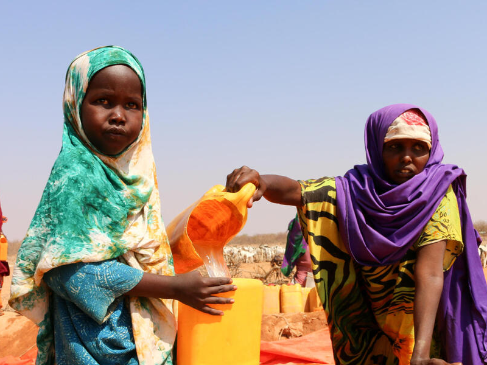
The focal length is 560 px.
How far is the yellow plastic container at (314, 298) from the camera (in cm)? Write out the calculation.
Edge pixels: (313, 287), (316, 311)
Actual size: about 35.3 cm
Size in pixels = sqrt((316 - 313)^2 + (311 - 287)^2) = 24 px
Distance from the camera = focal length * actual size / size in pixels = 560 * 35.3 / 24 = 823.7 cm
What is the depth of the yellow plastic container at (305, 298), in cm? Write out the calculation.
Edge pixels: (306, 287), (306, 312)
Actual size: about 36.9 cm
Size in pixels = 312 - 287 = 25 px
Distance from the camera = focal length * actual size / size in pixels = 560 * 36.9 / 25 = 826.6 cm
